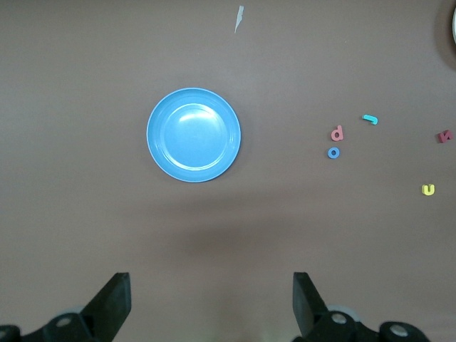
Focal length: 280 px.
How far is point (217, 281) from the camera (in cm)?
65.8
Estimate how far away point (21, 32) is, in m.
0.575
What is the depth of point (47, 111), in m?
0.599
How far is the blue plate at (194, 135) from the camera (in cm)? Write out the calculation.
True span ≈ 20.1 cm
Opposite edges: (159, 101), (227, 169)
Span in pixels = √((227 − 159)² + (169 − 101)²) = 96 px
Depth = focal length × true span ÷ span in pixels = 280 × 20.1 ÷ 96 = 58.6 cm
